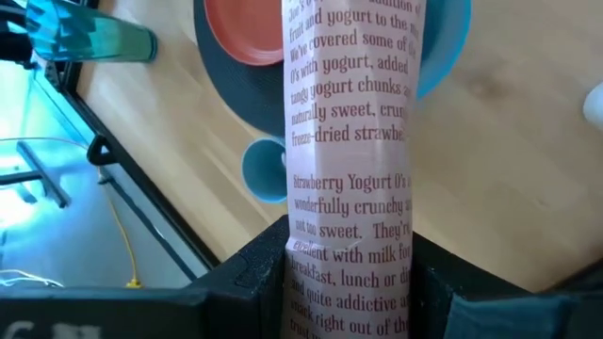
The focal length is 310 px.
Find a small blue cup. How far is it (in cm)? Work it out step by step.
Location: (262, 164)
Edge pixels: (262, 138), (265, 201)
Apparent span = √((265 - 262)² + (201 - 138)²) = 63 px
True span ≈ 7.7 cm
Distance = focal length × true span / apparent span = 310 × 7.7 / 63 = 37.9 cm
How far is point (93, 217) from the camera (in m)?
2.482
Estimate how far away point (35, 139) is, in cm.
266.9
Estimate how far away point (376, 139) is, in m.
0.063
